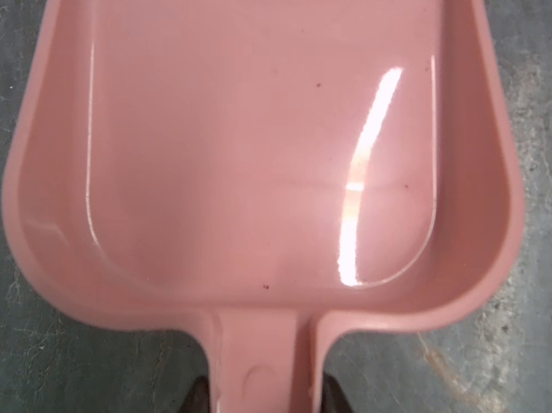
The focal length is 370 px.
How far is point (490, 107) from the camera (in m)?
0.11
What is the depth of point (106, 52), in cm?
13.3
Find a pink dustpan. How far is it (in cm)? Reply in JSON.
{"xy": [257, 131], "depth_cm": 13.2}
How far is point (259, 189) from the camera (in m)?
0.13
